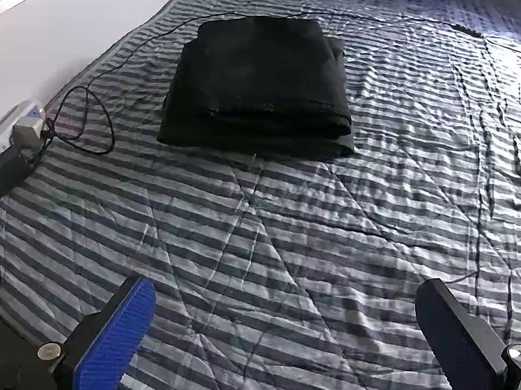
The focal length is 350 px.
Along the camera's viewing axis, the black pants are 17.1 inches out.
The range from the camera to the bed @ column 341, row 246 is 13.9 inches.
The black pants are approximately 9.3 inches in width.
